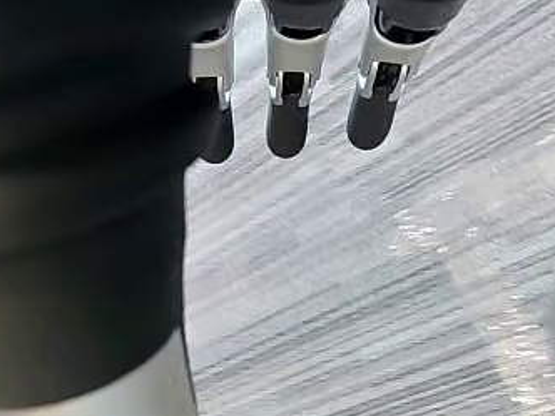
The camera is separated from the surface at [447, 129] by 0.555 m.
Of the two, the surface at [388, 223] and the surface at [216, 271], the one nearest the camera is the surface at [388, 223].
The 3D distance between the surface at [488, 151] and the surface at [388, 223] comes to 0.134 m.
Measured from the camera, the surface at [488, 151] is 0.533 m away.
